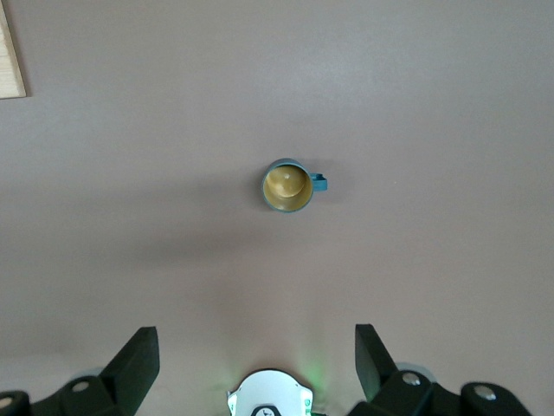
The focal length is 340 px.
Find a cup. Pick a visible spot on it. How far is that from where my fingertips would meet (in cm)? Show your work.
Where the fingertips would meet: pixel (257, 331), depth ≈ 16.4 cm
Cup: pixel (289, 186), depth ≈ 61.9 cm
Forward = object depth - fingertip depth = 61.9 - 16.4 = 45.5 cm
Right of the fingertips ≈ 3.0 cm
Down from the fingertips ≈ -10.1 cm
Distance = √(forward² + right² + down²) = √(45.5² + 3.0² + (-10.1)²) = 46.7 cm
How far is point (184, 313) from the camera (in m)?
0.70
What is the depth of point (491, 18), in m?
0.55
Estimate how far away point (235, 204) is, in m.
0.64
